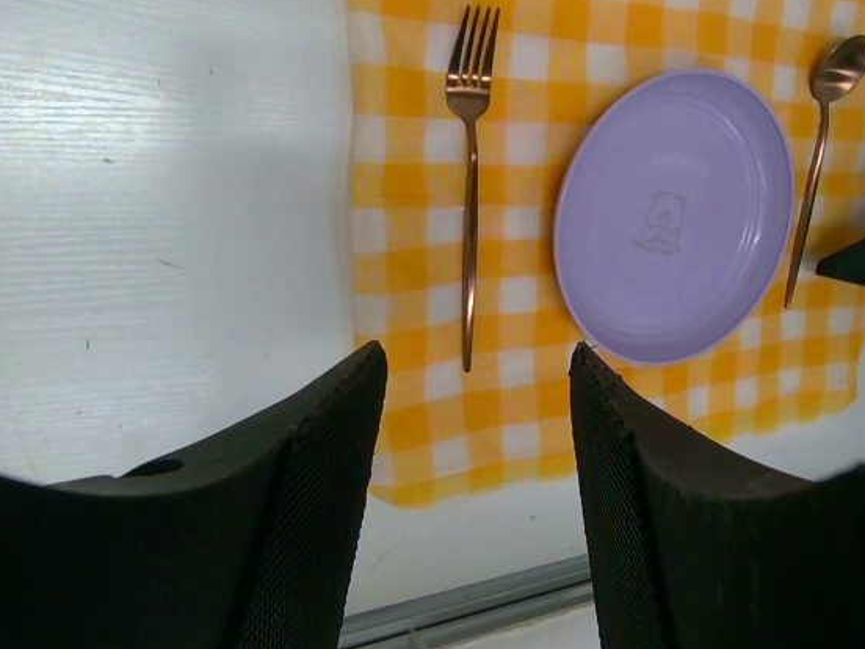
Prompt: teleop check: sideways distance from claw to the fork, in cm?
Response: 1.2 cm to the left

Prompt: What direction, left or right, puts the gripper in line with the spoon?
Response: right

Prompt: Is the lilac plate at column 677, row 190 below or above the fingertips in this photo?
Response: above

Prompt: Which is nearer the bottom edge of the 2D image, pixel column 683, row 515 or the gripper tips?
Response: pixel column 683, row 515

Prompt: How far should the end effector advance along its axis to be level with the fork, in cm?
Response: 22.7 cm

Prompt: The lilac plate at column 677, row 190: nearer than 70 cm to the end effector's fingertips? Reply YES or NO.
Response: YES

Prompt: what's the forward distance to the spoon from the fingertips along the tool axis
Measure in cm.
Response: 32.9 cm

